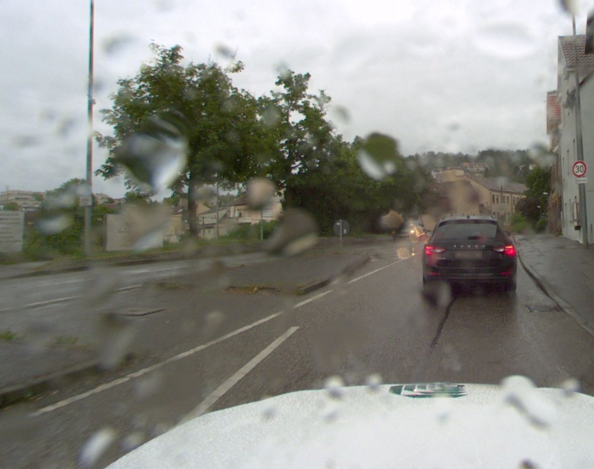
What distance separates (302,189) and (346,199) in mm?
2971

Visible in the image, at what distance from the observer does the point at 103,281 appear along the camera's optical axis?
1235 centimetres

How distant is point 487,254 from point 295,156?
2252 centimetres

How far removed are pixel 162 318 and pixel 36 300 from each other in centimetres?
348

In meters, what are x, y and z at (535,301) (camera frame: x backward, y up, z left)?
(-7.03, -1.12, -3.88)

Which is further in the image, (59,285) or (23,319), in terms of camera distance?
(59,285)

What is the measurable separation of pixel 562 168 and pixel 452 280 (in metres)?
22.9

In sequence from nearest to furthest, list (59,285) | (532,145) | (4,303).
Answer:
(4,303) → (59,285) → (532,145)

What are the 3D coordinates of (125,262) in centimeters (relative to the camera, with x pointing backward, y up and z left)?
(-1671, -82, 508)

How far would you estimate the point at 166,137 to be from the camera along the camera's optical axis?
1919 centimetres

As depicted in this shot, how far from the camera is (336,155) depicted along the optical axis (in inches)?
1178

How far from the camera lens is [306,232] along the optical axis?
100 ft

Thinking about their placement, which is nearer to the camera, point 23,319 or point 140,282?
point 23,319

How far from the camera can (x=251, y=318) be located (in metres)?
7.06

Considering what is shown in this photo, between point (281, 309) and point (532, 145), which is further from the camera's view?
point (532, 145)

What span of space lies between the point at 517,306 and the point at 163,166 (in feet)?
50.7

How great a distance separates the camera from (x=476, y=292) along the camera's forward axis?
7.46 metres

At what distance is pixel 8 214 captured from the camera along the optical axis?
66.3 feet

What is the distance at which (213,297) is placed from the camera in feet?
29.4

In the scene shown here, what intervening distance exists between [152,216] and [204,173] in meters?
7.88

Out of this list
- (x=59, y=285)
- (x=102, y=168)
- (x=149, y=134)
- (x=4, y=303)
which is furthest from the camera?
(x=102, y=168)

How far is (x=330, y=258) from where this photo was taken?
14937mm

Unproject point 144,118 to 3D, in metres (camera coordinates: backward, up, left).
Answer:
(-18.20, 4.08, 5.07)
